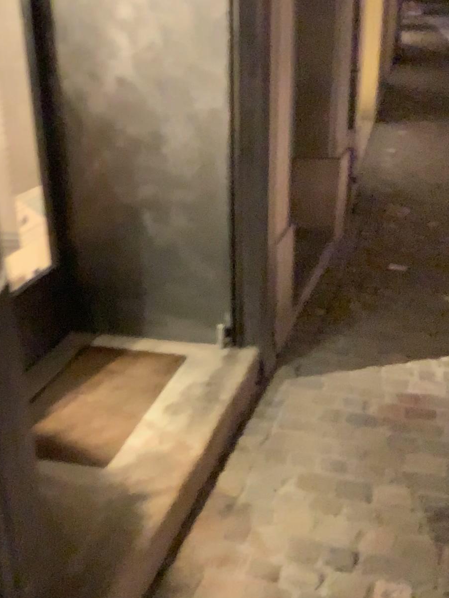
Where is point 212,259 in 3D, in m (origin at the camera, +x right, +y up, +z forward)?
(-0.04, 0.13, 2.72)

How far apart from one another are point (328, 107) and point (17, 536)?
3147 millimetres

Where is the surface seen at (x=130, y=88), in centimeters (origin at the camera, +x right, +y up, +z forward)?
(-30, 67, 258)

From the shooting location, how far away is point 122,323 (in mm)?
2900

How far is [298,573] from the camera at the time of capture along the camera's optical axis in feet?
6.31

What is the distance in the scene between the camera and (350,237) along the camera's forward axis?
4.56 metres

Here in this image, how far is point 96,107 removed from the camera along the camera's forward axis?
2628mm

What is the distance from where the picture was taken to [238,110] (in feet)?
8.38

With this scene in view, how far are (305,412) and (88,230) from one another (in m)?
0.98

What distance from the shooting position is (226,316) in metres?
2.78

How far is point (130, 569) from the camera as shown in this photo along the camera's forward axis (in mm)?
1764

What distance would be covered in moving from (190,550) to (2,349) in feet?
2.62

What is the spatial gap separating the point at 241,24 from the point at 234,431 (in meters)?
1.25

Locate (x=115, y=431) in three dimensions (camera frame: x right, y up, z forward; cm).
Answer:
(-32, -39, 230)

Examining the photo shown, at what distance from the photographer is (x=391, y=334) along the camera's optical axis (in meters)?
3.27

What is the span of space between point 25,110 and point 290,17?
68.4 inches

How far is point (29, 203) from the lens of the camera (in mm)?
2765
